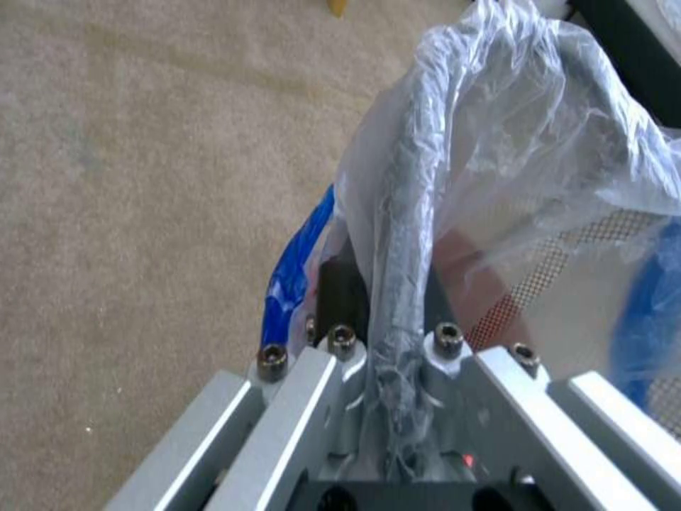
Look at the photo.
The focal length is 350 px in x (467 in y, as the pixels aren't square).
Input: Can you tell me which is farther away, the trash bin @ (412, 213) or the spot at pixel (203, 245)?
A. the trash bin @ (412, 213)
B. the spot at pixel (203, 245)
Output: B
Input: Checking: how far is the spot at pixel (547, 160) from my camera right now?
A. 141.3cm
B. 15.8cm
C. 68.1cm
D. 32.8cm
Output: B
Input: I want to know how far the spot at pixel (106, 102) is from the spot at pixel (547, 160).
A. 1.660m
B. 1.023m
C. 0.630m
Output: C
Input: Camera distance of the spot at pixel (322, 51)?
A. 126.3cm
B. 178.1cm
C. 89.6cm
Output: C
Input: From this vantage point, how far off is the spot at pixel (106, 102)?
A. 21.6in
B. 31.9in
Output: A
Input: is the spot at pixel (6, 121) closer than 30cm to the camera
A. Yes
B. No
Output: B
